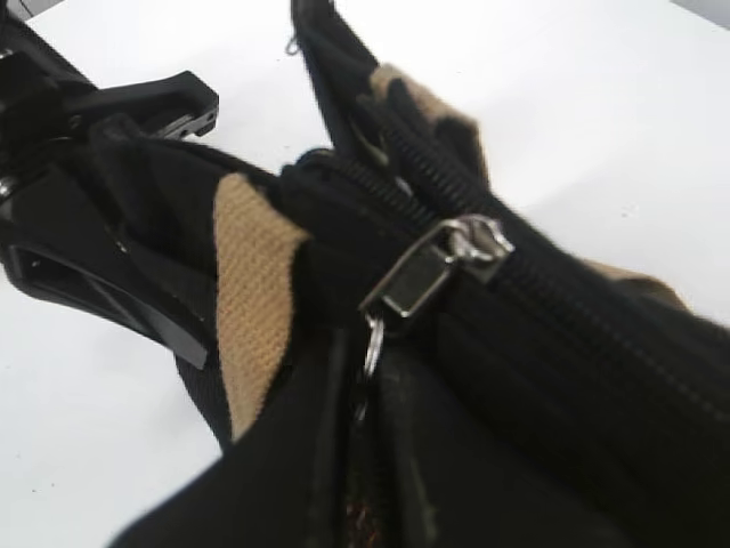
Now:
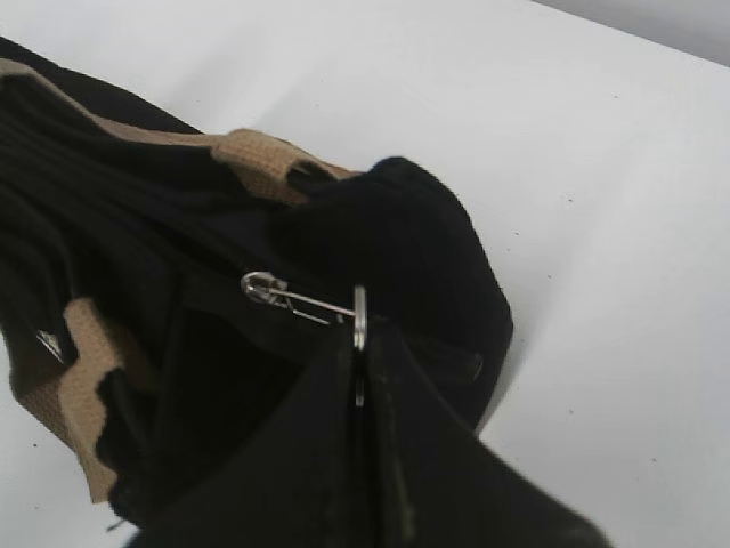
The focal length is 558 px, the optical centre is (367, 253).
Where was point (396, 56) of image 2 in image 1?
out of view
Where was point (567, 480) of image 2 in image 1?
out of view
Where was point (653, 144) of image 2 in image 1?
out of view
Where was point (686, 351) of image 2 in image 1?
out of view
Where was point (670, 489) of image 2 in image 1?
out of view
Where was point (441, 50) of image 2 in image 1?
out of view
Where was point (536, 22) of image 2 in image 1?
out of view
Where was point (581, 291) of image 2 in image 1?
out of view
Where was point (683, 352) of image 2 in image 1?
out of view
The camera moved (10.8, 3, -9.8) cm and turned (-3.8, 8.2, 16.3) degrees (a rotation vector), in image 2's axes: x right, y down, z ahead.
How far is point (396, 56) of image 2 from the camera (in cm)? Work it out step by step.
Same point in image 1: out of view, so can't triangulate
Estimated depth ~ 39.4 cm
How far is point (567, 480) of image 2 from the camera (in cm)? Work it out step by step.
Same point in image 1: out of view, so can't triangulate
Estimated depth ~ 26.6 cm
